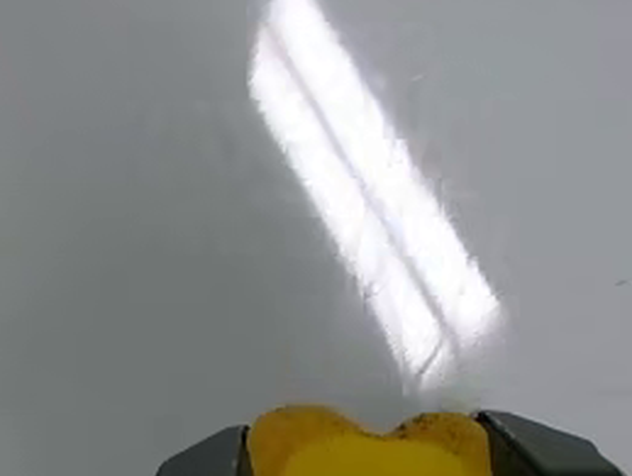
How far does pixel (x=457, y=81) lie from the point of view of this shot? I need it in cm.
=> 13.7 cm
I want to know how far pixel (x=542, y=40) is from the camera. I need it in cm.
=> 13.8 cm
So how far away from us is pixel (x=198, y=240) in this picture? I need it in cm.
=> 13.2 cm
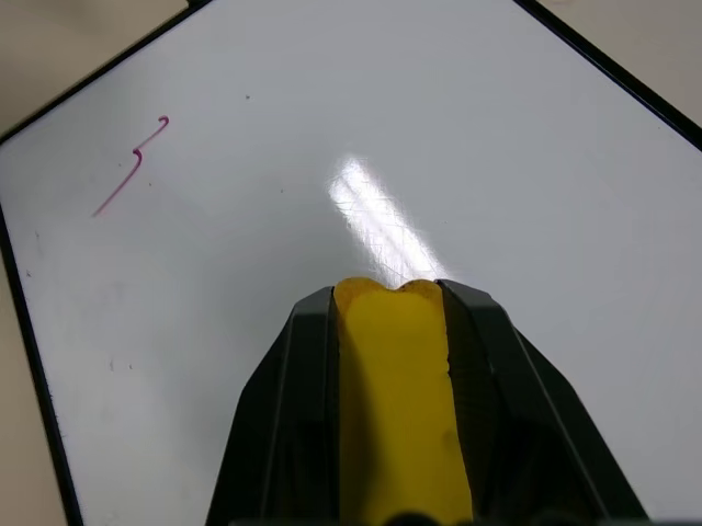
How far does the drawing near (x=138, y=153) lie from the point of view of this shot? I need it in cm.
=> 16.0 cm
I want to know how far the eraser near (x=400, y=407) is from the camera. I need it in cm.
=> 8.3 cm
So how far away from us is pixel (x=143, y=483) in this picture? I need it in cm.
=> 12.1 cm
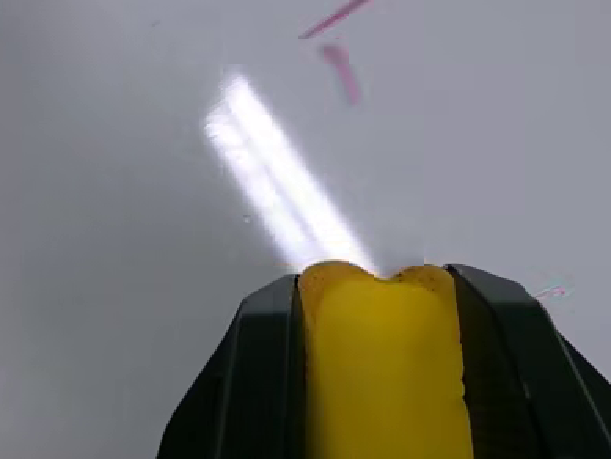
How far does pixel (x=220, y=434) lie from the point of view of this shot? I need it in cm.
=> 6.4 cm
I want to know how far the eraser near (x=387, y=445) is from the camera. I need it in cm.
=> 8.0 cm
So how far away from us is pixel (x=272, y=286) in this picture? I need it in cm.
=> 9.6 cm
